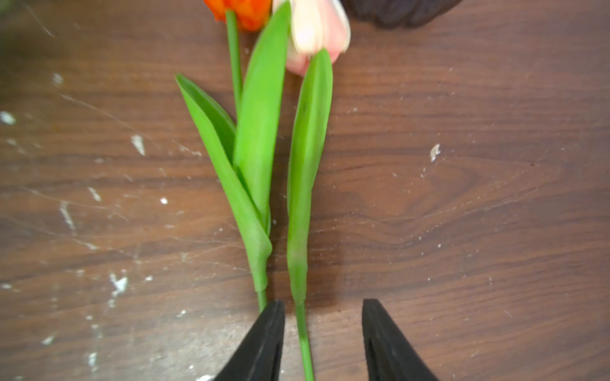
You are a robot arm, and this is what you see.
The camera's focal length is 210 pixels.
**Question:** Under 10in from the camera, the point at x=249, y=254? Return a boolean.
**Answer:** true

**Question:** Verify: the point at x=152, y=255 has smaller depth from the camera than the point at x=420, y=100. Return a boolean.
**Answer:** true

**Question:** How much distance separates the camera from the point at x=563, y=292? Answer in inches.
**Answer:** 6.1

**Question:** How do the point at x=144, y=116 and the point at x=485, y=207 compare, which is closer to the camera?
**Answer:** point at x=144, y=116

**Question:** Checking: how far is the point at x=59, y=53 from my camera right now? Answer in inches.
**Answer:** 4.5

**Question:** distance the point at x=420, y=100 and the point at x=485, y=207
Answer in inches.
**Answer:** 3.3

